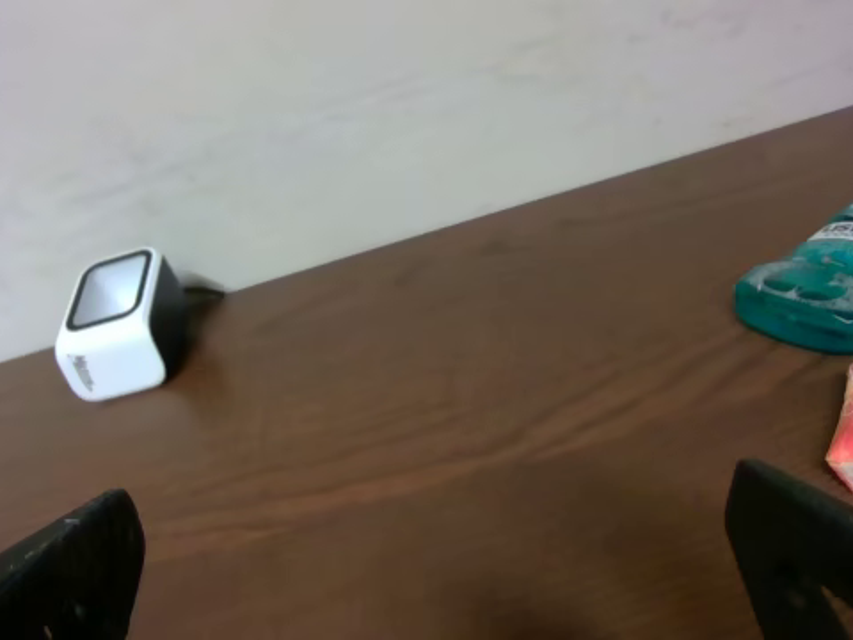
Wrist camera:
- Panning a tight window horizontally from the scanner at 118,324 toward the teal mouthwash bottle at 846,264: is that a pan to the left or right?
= right
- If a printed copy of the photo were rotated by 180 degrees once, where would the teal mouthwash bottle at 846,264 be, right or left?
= left
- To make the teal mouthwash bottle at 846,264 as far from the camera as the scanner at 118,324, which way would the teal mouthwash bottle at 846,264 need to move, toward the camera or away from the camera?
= away from the camera
